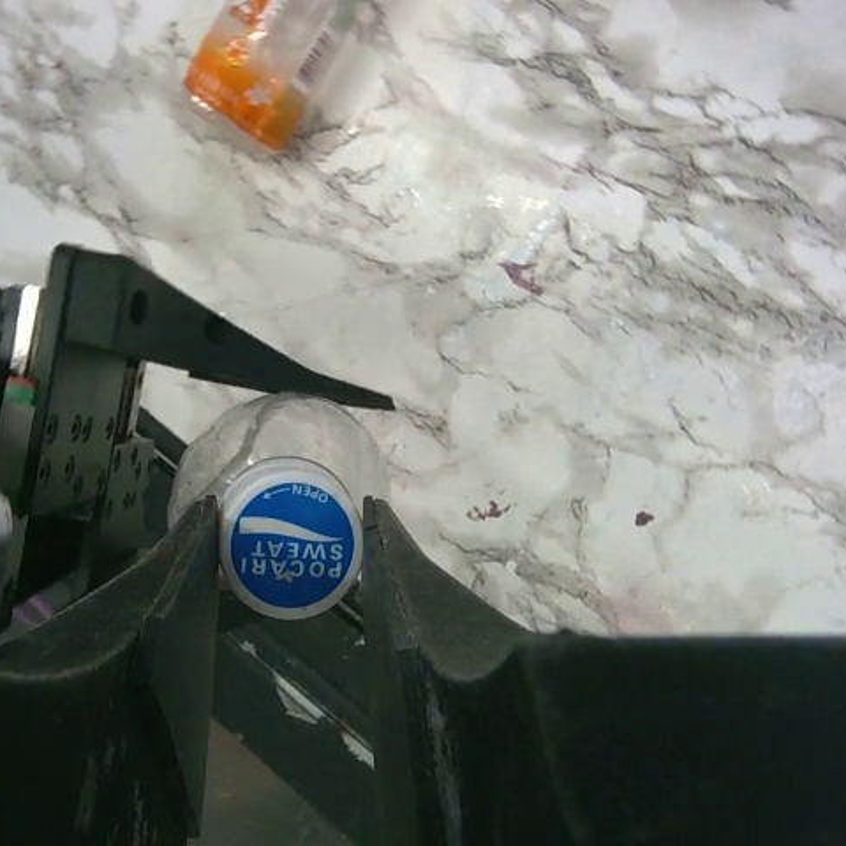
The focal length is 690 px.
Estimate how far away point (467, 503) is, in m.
0.406
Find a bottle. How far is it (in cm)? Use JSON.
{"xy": [291, 466], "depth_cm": 13.8}
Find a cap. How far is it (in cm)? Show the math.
Position in the image: (291, 529)
Edge pixels: (291, 457), (291, 619)
Size in the image = 619 - 457 = 162 px
Actual size ≈ 3.2 cm
Depth = focal length · actual size / size in the image = 690 · 3.2 / 162 = 13.6 cm
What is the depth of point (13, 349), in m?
0.153
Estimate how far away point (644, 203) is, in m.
0.355
